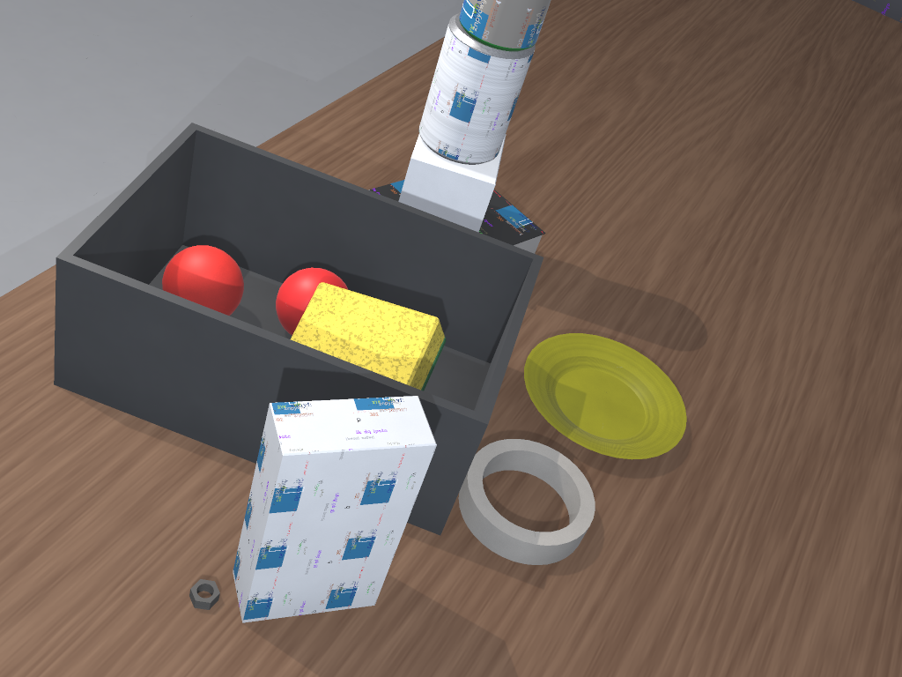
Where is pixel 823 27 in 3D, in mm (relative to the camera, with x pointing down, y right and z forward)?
(-522, 626, 1731)

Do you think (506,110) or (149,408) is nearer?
(149,408)

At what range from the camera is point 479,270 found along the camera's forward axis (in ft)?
2.71

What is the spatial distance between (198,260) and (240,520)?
208mm

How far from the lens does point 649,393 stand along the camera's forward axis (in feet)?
2.96

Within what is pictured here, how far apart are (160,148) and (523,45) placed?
145.1 centimetres

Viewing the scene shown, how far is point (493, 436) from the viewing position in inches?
32.48

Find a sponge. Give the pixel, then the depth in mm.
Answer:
(372, 334), 748 mm

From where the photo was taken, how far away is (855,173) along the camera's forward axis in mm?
1355

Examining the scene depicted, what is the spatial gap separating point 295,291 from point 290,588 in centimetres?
25.7

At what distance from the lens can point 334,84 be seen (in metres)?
2.48

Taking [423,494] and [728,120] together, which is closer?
[423,494]

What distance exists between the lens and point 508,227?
983 mm

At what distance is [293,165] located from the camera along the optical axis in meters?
0.81

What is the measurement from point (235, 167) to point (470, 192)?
0.20 meters

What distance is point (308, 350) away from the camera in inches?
26.26

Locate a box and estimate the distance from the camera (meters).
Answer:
[329,503], 0.584 meters

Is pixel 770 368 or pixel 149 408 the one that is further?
pixel 770 368

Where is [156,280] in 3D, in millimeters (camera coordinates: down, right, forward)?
(-48, -243, 849)
